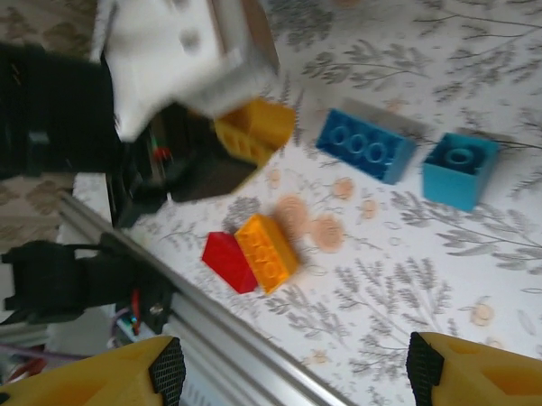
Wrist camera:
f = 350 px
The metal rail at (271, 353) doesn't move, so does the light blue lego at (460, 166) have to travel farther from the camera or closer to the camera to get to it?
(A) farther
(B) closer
A
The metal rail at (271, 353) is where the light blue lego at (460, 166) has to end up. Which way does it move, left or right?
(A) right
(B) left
B
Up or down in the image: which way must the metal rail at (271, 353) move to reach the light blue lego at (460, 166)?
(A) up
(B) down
A
